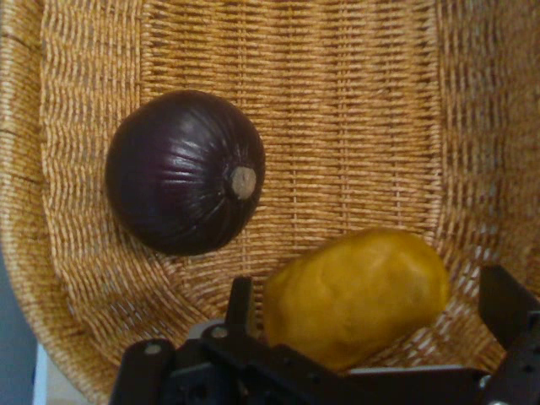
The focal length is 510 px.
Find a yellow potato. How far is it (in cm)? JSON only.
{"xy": [359, 291], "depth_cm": 23.2}
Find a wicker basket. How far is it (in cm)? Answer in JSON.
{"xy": [85, 279], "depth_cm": 26.7}
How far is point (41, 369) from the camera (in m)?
0.297
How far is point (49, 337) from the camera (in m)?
0.230
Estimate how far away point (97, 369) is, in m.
0.237
